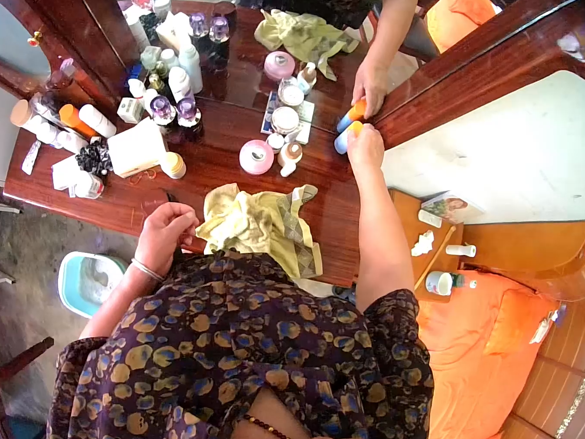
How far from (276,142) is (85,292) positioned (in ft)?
4.032

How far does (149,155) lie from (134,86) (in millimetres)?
172

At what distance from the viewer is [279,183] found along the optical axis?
26.76 inches

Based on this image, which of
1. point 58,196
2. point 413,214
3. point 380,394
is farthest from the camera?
point 413,214

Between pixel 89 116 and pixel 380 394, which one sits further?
pixel 89 116

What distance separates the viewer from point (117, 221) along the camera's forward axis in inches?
22.12

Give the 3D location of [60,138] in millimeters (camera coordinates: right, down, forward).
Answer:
(-523, -202, 423)

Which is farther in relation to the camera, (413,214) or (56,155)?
(413,214)

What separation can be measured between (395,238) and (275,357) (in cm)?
27.3

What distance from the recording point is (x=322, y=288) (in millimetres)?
1443

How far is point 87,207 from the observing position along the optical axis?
52.2 cm

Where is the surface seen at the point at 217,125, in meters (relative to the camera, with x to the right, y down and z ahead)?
(-0.182, -0.239, 0.628)

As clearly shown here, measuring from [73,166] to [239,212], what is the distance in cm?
43.3

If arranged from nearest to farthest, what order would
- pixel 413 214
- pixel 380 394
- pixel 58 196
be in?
1. pixel 380 394
2. pixel 58 196
3. pixel 413 214

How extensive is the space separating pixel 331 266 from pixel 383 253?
28.9 centimetres

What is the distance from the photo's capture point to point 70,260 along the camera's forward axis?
0.956m

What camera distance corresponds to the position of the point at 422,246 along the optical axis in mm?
1046

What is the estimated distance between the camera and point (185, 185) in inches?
23.47

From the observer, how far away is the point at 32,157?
46.5 centimetres

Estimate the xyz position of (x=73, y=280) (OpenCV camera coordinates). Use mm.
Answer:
(-1079, 302, 976)

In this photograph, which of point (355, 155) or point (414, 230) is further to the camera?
point (414, 230)

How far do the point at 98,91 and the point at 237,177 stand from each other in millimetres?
404

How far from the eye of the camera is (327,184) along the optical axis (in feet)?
2.264
